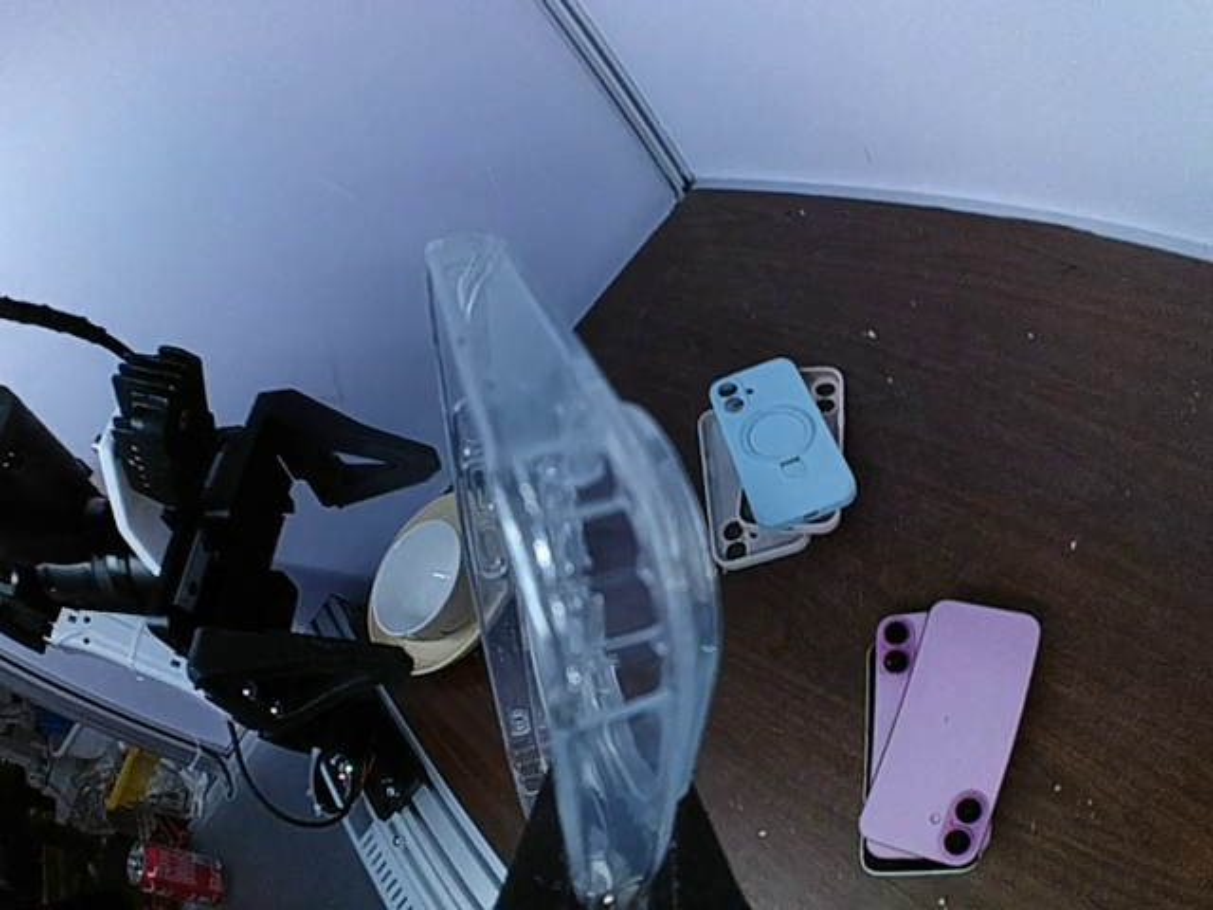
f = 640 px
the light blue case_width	7 cm
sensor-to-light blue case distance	44 cm
